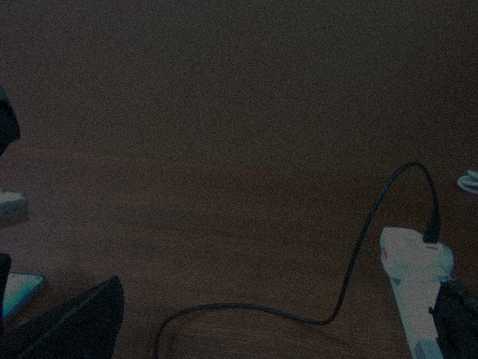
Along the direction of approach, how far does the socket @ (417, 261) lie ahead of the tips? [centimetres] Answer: 19.4
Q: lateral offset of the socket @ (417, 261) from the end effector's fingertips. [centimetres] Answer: right: 14.0
